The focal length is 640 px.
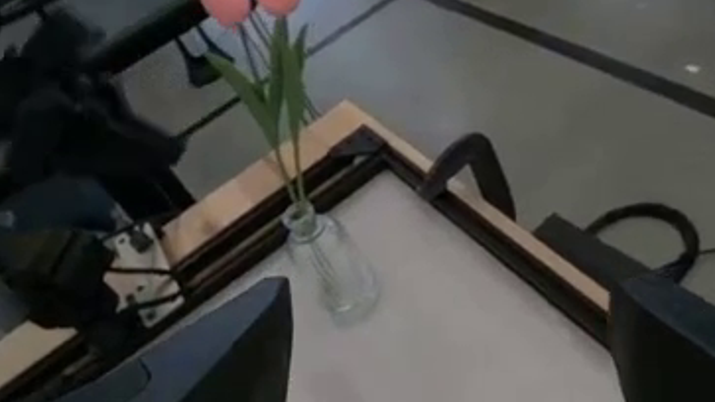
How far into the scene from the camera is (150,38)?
3.584 ft

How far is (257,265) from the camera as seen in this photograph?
0.768 m

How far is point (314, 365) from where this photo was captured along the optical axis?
629mm

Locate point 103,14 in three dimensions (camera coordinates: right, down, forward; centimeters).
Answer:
(-45.4, -33.4, 117.5)

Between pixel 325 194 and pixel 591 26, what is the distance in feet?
5.800

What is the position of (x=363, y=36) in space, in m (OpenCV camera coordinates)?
(0.029, -0.702, 2.748)

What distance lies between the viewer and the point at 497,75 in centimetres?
220.8

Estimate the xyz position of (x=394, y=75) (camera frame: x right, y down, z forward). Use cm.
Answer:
(14.6, -47.6, 244.7)

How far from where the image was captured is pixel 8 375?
30.88 inches

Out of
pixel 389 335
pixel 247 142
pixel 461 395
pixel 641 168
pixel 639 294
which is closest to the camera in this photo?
pixel 639 294

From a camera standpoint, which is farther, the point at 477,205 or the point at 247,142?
the point at 247,142

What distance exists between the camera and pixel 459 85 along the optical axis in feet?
7.356

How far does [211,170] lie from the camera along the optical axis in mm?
2390

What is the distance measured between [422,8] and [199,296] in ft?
7.293

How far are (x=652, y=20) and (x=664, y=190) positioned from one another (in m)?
0.783

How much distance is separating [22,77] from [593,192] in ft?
4.900

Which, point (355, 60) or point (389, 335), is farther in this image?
point (355, 60)

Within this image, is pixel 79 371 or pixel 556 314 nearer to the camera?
pixel 556 314

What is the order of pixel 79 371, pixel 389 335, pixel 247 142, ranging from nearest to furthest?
pixel 389 335, pixel 79 371, pixel 247 142

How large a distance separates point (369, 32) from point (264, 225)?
2.101 m

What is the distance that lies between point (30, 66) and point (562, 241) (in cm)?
78.8

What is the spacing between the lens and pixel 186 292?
759 millimetres

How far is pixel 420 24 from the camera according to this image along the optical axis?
2636 mm
